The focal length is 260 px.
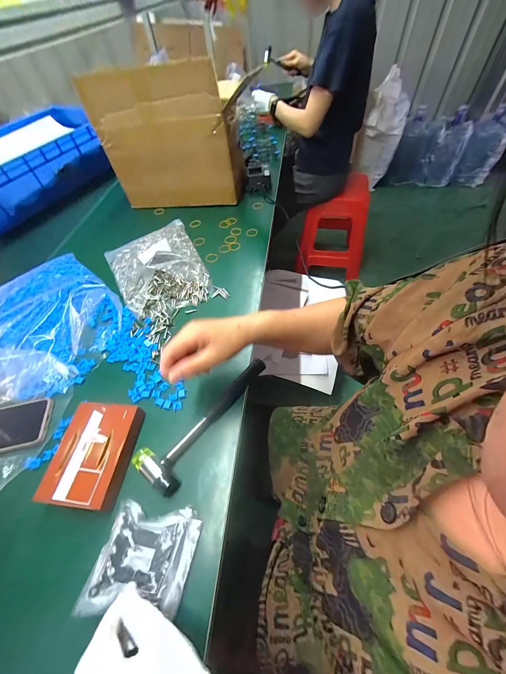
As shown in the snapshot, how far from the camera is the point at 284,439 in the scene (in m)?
0.520

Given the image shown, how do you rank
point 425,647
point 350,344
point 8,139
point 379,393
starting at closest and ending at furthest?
point 425,647, point 379,393, point 350,344, point 8,139

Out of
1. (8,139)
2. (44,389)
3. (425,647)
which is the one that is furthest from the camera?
(8,139)

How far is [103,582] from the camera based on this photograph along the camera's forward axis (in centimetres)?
30.0

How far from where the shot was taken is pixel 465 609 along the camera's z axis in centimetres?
16.0

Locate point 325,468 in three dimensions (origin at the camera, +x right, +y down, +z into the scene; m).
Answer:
(0.111, 0.202, 0.397)

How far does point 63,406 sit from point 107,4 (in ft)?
3.466

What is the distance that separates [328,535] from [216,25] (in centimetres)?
210.9

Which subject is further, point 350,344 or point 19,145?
point 19,145

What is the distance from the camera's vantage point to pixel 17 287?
0.576 meters

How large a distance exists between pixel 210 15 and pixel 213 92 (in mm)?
1281

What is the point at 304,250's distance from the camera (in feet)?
5.062

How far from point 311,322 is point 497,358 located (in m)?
0.240

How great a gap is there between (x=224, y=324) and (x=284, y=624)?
47.0 cm

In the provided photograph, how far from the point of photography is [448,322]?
21.7cm

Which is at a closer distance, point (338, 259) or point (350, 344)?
point (350, 344)

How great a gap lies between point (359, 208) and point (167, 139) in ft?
3.217

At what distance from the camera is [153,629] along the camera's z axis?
253 millimetres

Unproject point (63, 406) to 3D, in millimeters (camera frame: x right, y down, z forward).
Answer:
(-334, 122, 454)

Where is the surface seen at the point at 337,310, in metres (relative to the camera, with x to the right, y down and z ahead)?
(0.137, -0.043, 0.420)

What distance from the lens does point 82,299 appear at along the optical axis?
56.0cm

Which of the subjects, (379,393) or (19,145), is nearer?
(379,393)

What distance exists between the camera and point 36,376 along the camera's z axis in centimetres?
47.3
